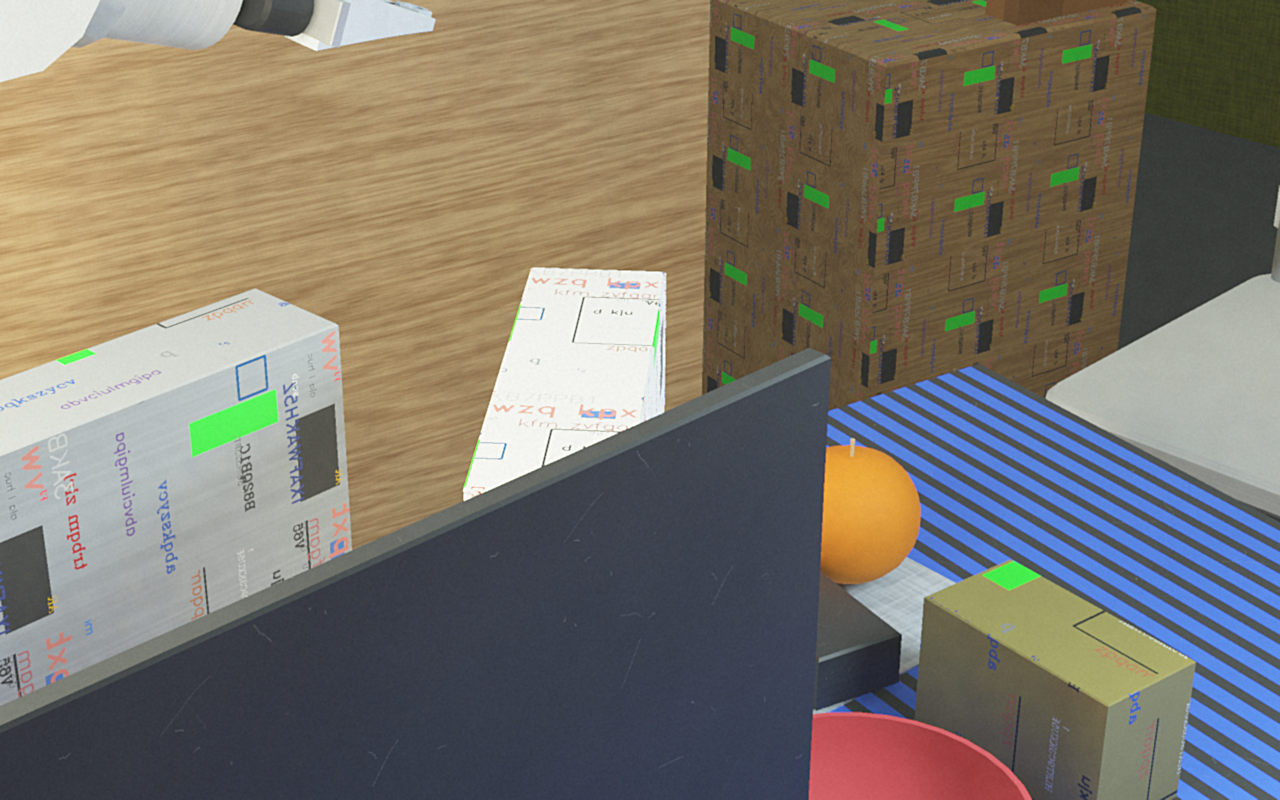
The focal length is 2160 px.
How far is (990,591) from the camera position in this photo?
108.7 centimetres

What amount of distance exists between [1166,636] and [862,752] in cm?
25.2

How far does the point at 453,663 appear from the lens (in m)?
0.513

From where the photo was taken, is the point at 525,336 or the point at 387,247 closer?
the point at 525,336

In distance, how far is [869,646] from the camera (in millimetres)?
1129

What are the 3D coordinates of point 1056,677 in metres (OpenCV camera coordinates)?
(0.196, 0.131, 1.020)

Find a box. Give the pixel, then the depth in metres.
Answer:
[1054,688], 1.023 metres

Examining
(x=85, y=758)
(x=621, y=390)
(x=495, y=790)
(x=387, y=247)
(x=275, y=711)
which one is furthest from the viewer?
(x=387, y=247)

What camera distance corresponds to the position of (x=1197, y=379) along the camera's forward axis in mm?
1950

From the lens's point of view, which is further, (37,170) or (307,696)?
(37,170)

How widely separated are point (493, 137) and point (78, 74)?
1.086 feet

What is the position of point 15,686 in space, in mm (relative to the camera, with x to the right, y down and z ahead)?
(-226, 104, 782)

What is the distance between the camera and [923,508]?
132.8 centimetres

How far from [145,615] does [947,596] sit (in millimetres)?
432

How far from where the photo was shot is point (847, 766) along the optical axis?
1033 millimetres

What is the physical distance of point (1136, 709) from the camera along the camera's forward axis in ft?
3.325

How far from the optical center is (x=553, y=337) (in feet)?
2.653

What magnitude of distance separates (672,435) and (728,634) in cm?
7.3
